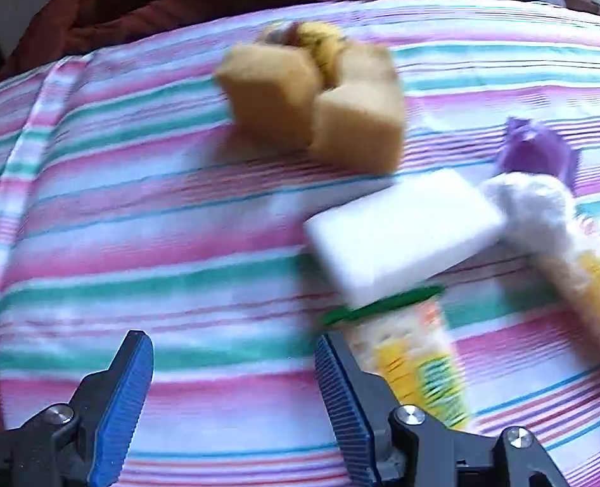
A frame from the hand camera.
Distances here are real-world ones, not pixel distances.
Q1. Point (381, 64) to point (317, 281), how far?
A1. 0.143 m

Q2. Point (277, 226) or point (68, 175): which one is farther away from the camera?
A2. Point (68, 175)

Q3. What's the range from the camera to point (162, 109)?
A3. 0.294 m

